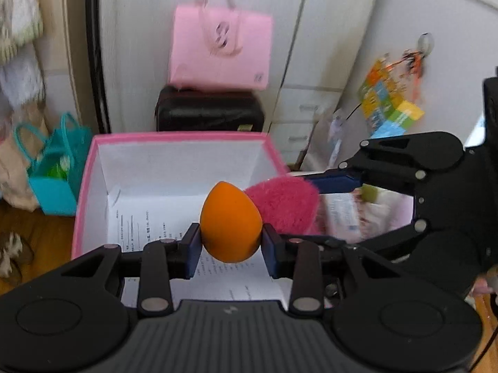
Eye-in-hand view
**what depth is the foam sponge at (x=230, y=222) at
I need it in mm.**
roughly 135 mm

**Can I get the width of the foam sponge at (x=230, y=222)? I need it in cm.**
roughly 3.5 cm

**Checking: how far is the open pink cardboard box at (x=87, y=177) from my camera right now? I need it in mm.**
roughly 226 mm

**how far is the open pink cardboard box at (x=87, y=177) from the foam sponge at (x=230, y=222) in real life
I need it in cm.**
roughly 16.7 cm

